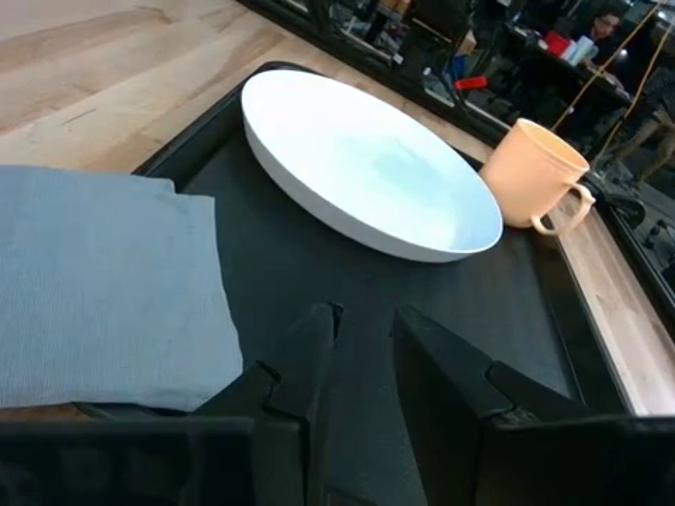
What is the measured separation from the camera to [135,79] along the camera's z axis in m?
0.363

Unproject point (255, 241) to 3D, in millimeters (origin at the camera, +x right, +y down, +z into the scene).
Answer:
(-52, -7, 286)

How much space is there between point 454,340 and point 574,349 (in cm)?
32.7

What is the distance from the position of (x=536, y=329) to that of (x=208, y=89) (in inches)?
13.60

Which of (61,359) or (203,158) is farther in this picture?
(203,158)

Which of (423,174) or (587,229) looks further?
(587,229)

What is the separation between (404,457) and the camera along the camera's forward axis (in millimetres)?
223

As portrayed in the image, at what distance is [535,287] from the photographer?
1.369ft

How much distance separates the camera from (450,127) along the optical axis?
0.673m

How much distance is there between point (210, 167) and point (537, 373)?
0.892 ft

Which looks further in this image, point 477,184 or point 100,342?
point 477,184

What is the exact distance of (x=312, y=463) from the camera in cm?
7.4

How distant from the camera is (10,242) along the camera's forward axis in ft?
0.622

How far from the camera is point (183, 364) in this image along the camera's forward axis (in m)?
0.192

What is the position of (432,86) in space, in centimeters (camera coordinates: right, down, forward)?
(13.9, -24.6, 67.9)

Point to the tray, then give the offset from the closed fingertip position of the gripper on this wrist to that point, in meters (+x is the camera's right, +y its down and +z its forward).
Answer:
(367, 373), offset (0.008, 0.047, 0.142)

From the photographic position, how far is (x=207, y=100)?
0.391 meters

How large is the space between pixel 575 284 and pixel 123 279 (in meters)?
0.370
